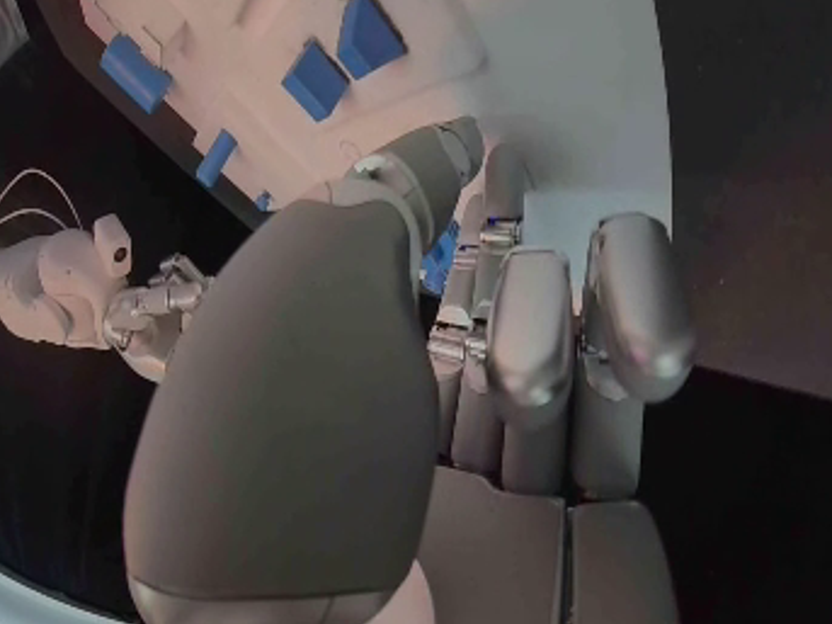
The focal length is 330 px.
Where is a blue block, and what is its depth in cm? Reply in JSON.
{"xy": [369, 40], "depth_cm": 8.9}
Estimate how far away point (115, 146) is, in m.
0.555
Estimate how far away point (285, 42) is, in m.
0.124
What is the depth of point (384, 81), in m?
0.115
